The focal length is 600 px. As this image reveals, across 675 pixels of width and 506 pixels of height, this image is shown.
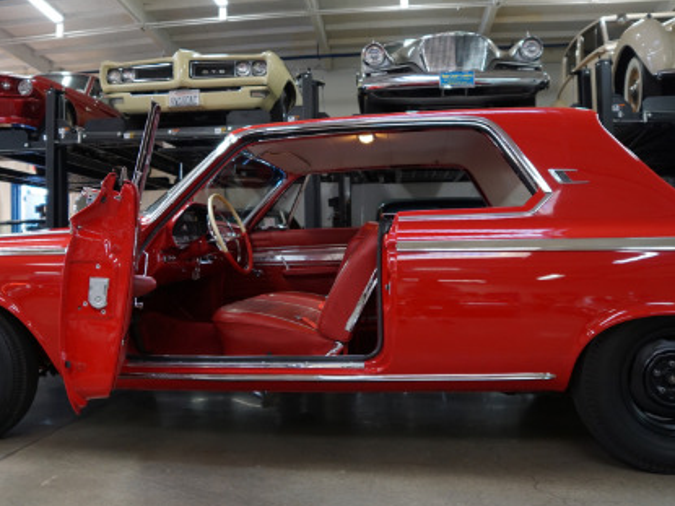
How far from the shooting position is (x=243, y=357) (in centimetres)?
255

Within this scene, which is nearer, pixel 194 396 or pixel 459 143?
pixel 459 143

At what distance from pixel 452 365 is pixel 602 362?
1.86 ft

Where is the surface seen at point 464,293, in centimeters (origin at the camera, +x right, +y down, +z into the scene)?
(48, 16, 238)

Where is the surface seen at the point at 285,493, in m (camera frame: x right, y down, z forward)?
(-0.20, 0.89, 2.23)

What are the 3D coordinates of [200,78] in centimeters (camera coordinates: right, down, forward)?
(-126, -160, 534)

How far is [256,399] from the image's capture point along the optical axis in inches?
138

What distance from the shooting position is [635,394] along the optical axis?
249 centimetres

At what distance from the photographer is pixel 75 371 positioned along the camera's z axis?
2339 mm

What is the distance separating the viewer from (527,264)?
2.37 meters

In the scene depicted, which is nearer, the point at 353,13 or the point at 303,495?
the point at 303,495

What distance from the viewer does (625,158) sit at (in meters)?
2.50

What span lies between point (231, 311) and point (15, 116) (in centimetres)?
352

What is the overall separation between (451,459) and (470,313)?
0.70 metres

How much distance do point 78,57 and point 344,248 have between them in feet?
37.2

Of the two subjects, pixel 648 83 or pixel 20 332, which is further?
pixel 648 83

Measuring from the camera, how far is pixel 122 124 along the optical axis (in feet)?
17.1

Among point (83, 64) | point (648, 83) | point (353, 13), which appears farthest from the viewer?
point (83, 64)

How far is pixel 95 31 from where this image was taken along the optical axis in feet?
34.3

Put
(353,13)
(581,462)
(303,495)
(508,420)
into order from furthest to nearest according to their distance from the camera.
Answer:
(353,13), (508,420), (581,462), (303,495)

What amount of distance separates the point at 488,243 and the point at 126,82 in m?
4.28

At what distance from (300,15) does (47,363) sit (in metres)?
8.98

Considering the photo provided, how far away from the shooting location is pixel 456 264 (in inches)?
93.6
